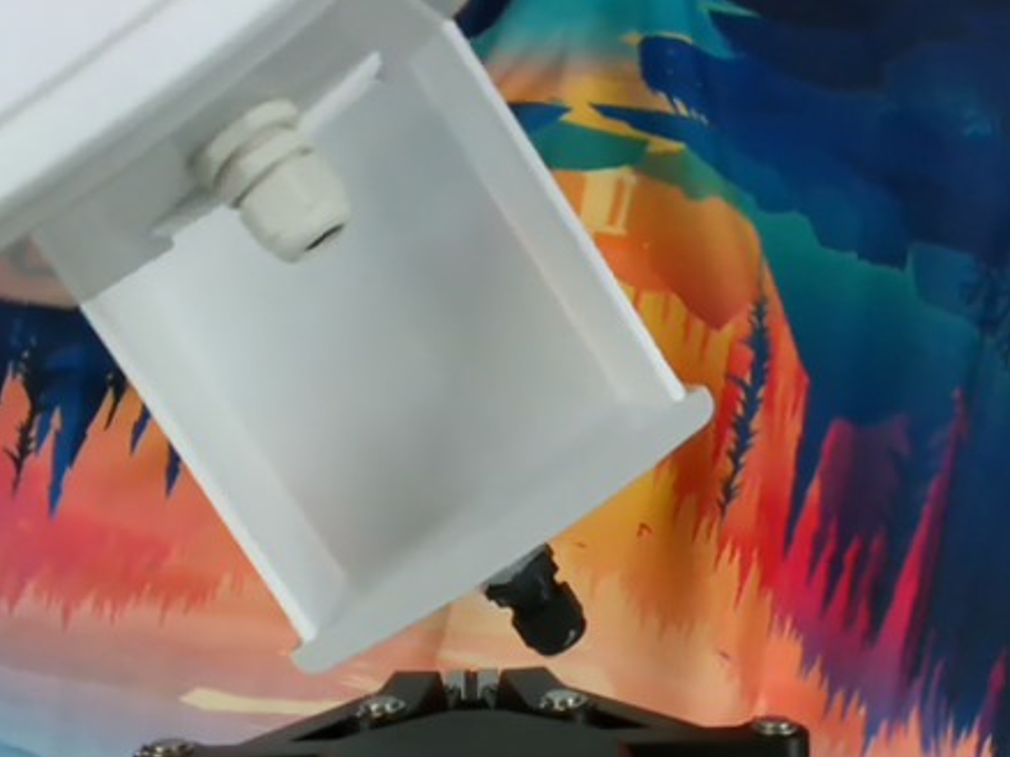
Jaw opening for the handle (mm)?
Answer:
23
The handle, length end to end (mm)?
Answer:
37
Taking depth into account, what's the distance between the drawer near (390, 358) and the handle near (538, 608) (mm)?
Answer:
126
